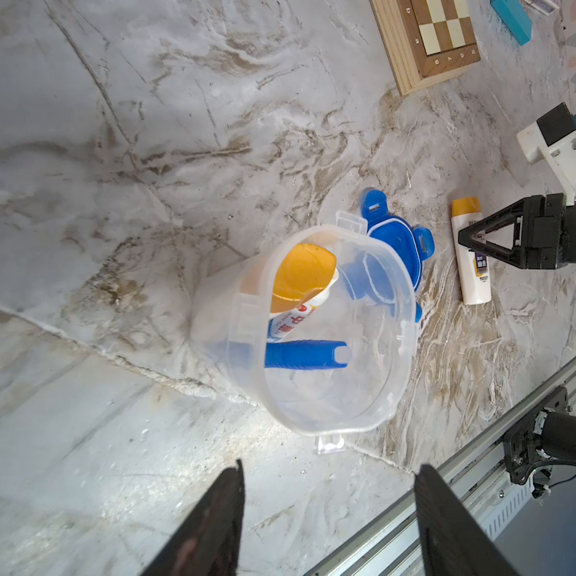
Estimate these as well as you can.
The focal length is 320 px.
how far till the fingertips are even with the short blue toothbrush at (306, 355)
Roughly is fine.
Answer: 8 cm.
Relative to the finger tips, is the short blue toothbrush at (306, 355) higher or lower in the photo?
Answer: Higher.
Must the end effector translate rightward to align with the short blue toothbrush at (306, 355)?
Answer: No.
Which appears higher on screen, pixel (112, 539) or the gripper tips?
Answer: The gripper tips.
